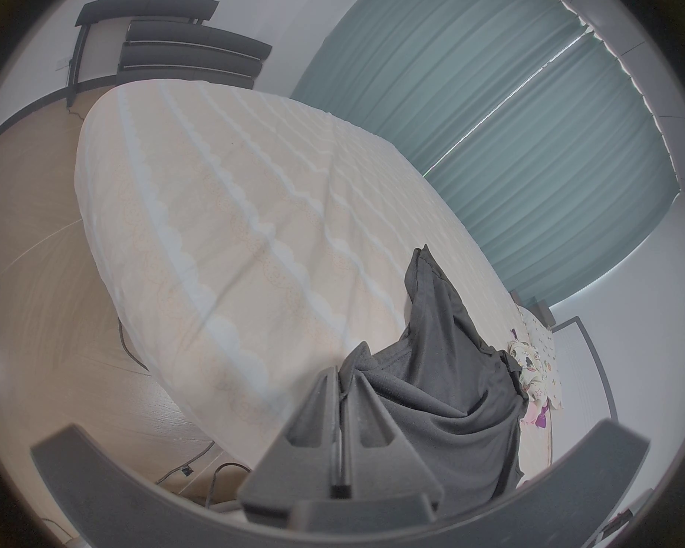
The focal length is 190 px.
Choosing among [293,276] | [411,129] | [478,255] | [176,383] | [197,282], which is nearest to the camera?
[176,383]

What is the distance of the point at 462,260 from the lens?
1.886 feet

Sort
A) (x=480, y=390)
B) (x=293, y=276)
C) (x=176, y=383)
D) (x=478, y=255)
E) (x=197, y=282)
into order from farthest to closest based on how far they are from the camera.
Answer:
(x=478, y=255) → (x=480, y=390) → (x=293, y=276) → (x=197, y=282) → (x=176, y=383)

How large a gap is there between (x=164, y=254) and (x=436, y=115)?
181.6 cm

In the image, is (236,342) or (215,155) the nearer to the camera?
(236,342)

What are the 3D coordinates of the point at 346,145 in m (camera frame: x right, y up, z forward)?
(0.013, 0.351, 0.468)

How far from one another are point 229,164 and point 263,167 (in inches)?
1.71

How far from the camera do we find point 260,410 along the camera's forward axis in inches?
3.87

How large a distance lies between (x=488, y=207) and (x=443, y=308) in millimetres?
1535

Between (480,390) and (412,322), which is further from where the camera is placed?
(480,390)

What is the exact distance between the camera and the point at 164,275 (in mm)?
99

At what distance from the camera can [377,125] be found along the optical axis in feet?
4.59

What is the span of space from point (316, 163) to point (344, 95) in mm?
1819

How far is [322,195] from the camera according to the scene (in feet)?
0.81

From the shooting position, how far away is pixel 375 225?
0.998ft

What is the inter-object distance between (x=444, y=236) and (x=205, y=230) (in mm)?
622

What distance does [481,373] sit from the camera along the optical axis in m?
0.28

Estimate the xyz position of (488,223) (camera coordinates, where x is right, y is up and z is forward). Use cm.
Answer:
(120.1, 41.0, 132.5)

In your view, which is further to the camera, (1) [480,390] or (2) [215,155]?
(1) [480,390]

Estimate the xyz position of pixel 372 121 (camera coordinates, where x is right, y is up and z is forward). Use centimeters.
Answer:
(27.1, 133.1, 139.8)

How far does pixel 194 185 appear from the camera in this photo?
5.49 inches

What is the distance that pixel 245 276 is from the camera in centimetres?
13.4

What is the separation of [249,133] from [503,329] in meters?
0.87
